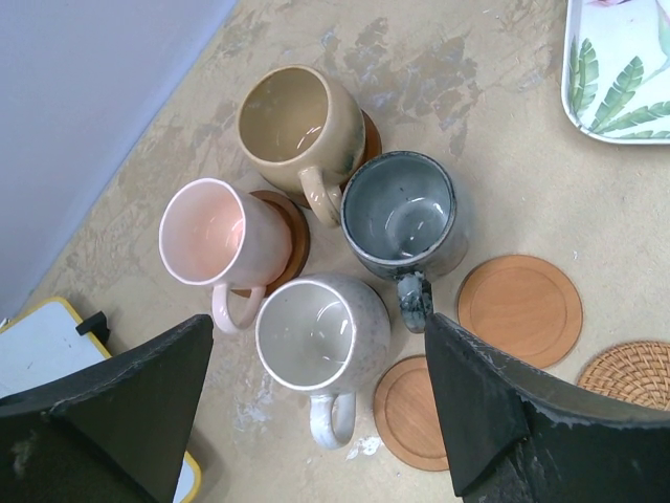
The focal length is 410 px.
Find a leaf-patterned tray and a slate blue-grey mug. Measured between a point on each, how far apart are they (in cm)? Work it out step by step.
Leaf-patterned tray: at (615, 93), depth: about 31.4 cm
Slate blue-grey mug: at (405, 224), depth: about 35.0 cm
Difference in the image plane: about 18.7 cm
Depth difference = 35.0 - 31.4 = 3.6 cm
Straight-line distance = sqrt(difference in the image plane^2 + depth difference^2) = sqrt(18.7^2 + 3.6^2) = 19.0 cm
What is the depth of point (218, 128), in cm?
46.4
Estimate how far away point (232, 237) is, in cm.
40.2
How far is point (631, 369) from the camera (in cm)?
28.3
